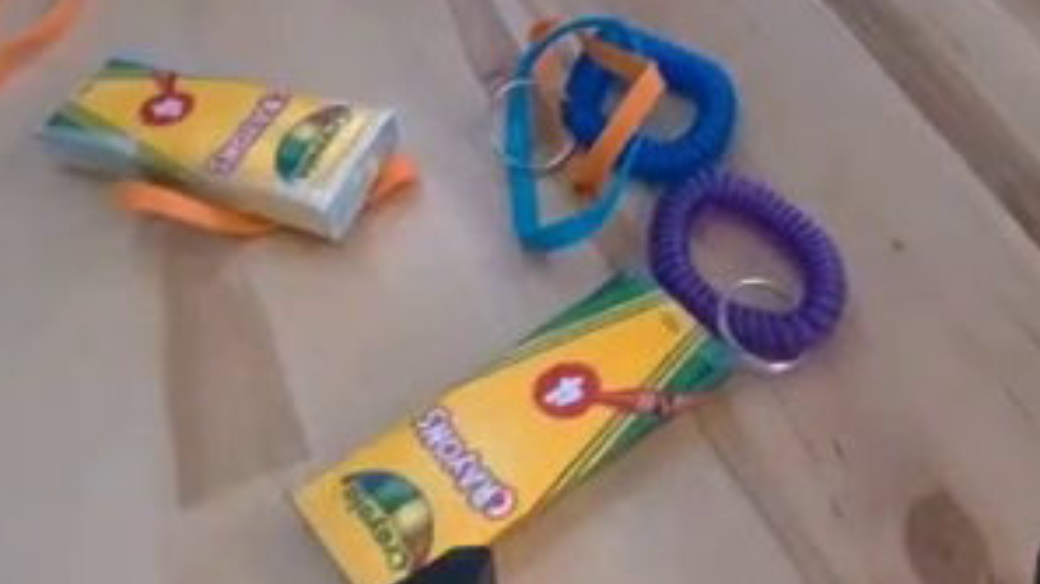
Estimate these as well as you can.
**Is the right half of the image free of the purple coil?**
No.

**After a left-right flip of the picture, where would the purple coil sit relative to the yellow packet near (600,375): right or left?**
Left.

